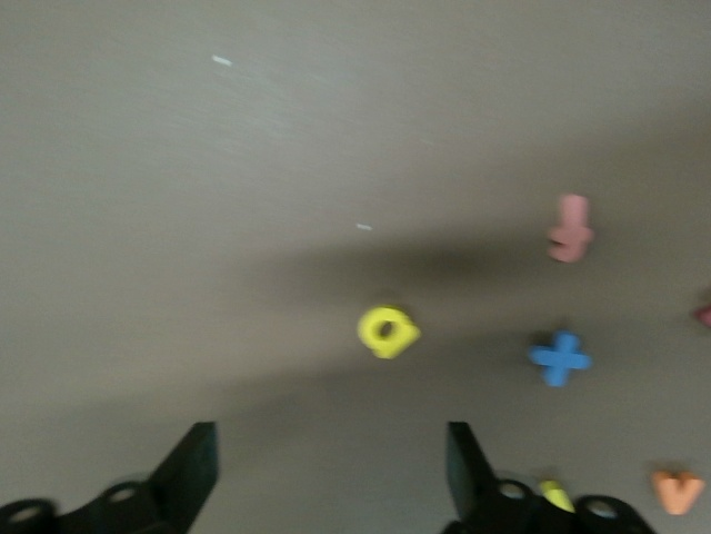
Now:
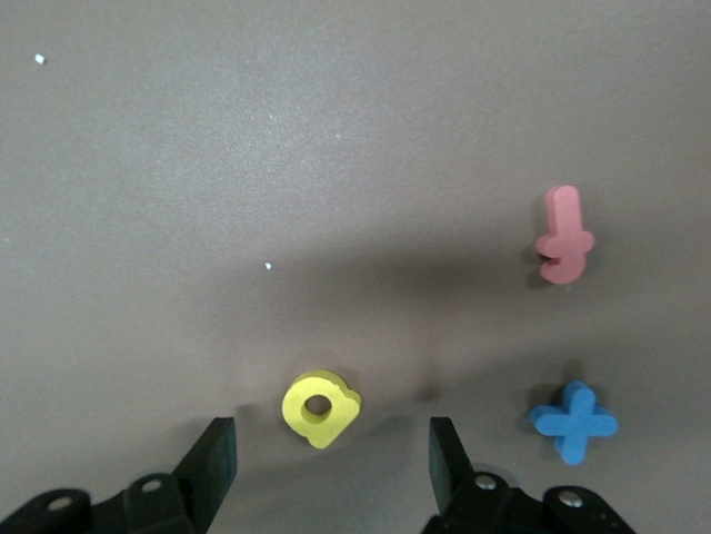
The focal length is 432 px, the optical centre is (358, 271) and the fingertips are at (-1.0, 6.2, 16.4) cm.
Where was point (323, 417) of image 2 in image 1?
[390, 337]
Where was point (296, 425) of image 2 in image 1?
[366, 341]
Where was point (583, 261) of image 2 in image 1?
[583, 248]
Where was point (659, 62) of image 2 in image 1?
[651, 107]
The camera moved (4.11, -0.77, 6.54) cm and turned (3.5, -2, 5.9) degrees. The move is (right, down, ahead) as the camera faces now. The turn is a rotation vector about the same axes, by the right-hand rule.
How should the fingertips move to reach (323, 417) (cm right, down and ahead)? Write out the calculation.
Same point in image 1: (390, 337)
Lens distortion: small
Without the rotation = (390, 337) rotated by (-3.5, 2, -5.9) degrees = (414, 360)
Parallax in x = 414 - 323 = 91 px
Pixels from centre = 414 - 358 = 56 px
Depth = (focal length × move right - pixels from centre × move ahead) / parallax = (432 × 4.11 - 56 × 6.54) / 91 = (1775.52 - 366.24) / 91 = 1409.28 / 91 = 15.5 cm
Right of the camera = (x - centre x) × depth / focal length = (323 - 358) × 15.5 / 432 = -1.3 cm
Down from the camera = (y - centre y) × depth / focal length = (417 - 271) × 15.5 / 432 = 5.2 cm
Offset = (right, down, depth) - fingertips = (-1.3, 5.2, 15.5) - (-1.0, 6.2, 16.4) = (-0.3, -1.0, -0.9) cm
Between the fingers? maybe
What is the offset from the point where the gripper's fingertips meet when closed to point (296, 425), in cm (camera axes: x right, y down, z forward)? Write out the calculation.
Same point in image 1: (366, 341)
Lens distortion: small
Without the rotation = (366, 341) rotated by (-3.5, 2, -5.9) degrees = (390, 366)
Parallax in x = 390 - 296 = 94 px
Pixels from centre = 390 - 358 = 32 px
Depth = (focal length × move right - pixels from centre × move ahead) / parallax = (432 × 4.11 - 32 × 6.54) / 94 = (1775.52 - 209.28) / 94 = 1566.24 / 94 = 16.7 cm
Right of the camera = (x - centre x) × depth / focal length = (296 - 358) × 16.7 / 432 = -2.4 cm
Down from the camera = (y - centre y) × depth / focal length = (425 - 271) × 16.7 / 432 = 6.0 cm
Offset = (right, down, depth) - fingertips = (-2.4, 6.0, 16.7) - (-1.0, 6.2, 16.4) = (-1.4, -0.2, 0.3) cm
Between the fingers? yes
